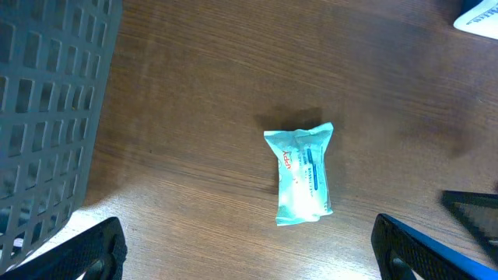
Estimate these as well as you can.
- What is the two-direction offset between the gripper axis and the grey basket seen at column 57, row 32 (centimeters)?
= left 17.0, up 6.1
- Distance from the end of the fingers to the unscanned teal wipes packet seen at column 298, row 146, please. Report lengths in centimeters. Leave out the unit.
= 22.5
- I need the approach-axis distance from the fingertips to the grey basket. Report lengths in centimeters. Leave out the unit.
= 16.9
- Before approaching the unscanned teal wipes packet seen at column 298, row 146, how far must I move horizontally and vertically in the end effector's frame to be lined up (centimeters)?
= right 5.9, down 7.1
